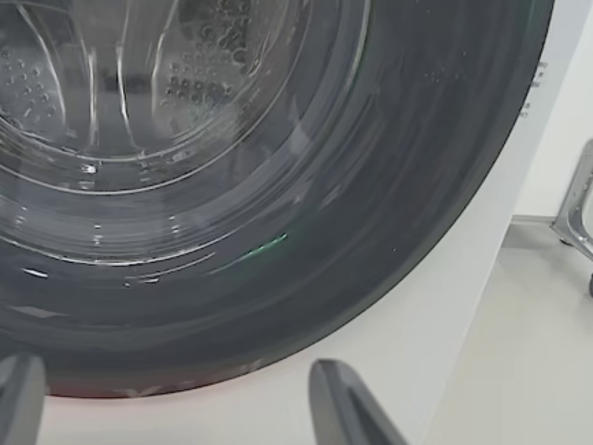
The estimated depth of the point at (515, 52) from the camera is 0.379 m.
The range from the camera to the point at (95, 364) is 0.420 m.
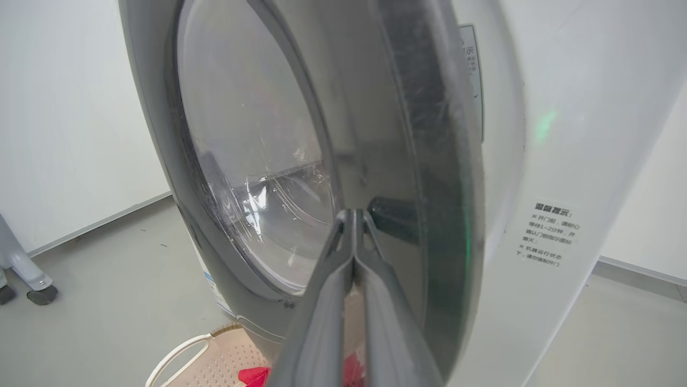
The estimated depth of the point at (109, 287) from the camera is 0.713 m.
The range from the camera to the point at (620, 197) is 0.144 m.
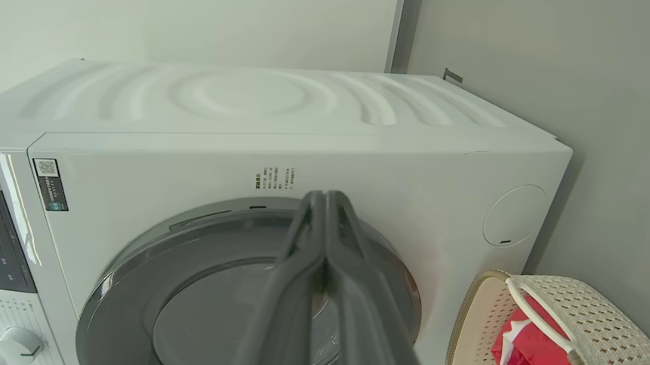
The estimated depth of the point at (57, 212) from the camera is 0.329 m.
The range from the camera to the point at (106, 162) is 0.316 m.
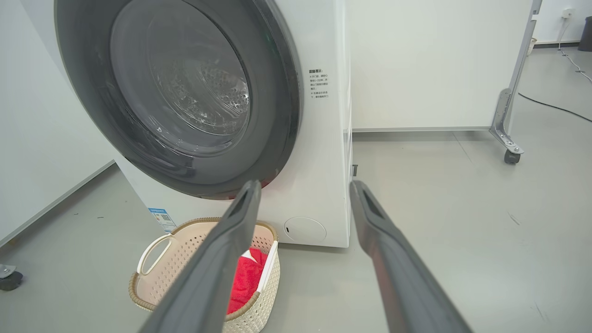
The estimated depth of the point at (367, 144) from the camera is 1.047 m.
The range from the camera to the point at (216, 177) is 0.475 m.
